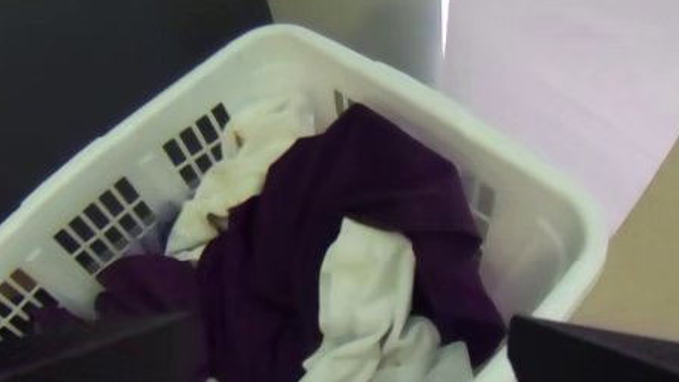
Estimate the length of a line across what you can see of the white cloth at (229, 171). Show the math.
True size ≈ 20.5 cm
Edge pixels: (167, 239), (301, 95)
Apparent size = √((301 - 167)² + (239 - 95)²) = 197 px
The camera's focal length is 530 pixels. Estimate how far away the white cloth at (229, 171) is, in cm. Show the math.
Depth = focal length · true size / apparent size = 530 · 20.5 / 197 = 55.2 cm
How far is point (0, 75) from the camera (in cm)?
84.1
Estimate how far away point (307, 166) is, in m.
0.47
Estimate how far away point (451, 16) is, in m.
0.73
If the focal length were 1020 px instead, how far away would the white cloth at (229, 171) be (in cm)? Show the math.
Depth = focal length · true size / apparent size = 1020 · 20.5 / 197 = 106.1 cm
